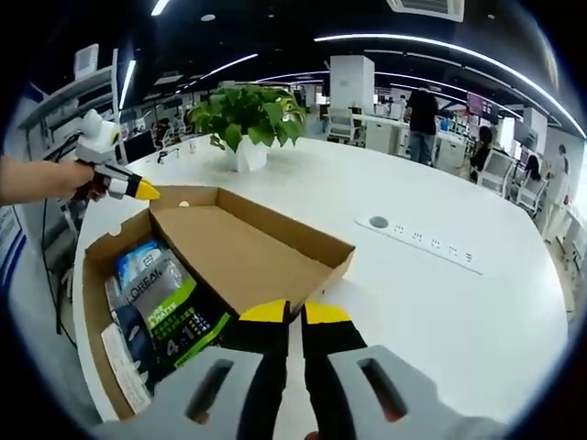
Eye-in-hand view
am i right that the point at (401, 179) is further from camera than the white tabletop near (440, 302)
yes
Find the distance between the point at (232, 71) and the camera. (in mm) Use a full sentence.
From the viewpoint of this photo, the point at (232, 71) is 4707 millimetres away.
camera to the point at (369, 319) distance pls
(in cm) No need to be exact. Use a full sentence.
The range from the camera to the point at (369, 319) is 20 centimetres.
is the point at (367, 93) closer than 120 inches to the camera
no
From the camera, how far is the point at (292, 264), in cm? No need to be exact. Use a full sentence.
The point at (292, 264) lies at roughly 24 centimetres from the camera.
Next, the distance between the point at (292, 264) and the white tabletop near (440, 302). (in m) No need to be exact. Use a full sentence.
In the real scene, the point at (292, 264) and the white tabletop near (440, 302) are separated by 0.22 metres, point to point.
